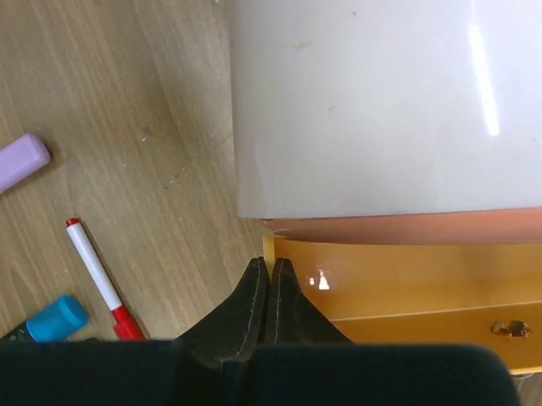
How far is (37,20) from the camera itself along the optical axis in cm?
30.4

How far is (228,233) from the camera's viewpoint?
1.018 feet

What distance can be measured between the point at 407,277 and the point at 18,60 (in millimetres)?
301

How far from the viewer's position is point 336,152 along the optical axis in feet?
0.290

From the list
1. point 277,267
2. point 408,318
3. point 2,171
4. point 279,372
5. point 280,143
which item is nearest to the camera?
point 279,372

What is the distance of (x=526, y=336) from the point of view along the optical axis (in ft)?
0.555

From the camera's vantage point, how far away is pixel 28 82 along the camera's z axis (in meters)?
0.305

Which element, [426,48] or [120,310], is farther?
[120,310]

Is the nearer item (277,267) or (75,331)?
(277,267)

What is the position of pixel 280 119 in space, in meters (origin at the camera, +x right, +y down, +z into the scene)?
(0.002, -0.020, 0.100)

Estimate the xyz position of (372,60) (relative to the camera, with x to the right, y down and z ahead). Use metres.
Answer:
(0.020, -0.028, 0.082)

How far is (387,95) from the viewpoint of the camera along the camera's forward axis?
8.1 cm

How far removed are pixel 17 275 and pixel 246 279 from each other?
259mm

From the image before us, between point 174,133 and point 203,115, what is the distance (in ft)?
0.081

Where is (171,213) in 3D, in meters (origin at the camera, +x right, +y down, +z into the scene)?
(-0.073, 0.008, 0.309)

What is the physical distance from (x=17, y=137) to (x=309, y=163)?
11.30 inches

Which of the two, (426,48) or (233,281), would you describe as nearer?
(426,48)

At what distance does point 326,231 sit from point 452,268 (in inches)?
4.98

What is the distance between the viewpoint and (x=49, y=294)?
12.11 inches

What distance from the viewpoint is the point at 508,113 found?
0.073m

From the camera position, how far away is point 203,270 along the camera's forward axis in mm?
310

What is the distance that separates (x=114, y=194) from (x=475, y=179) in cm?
27.8

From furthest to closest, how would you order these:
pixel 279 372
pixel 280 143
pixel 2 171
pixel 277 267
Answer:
pixel 2 171, pixel 277 267, pixel 280 143, pixel 279 372
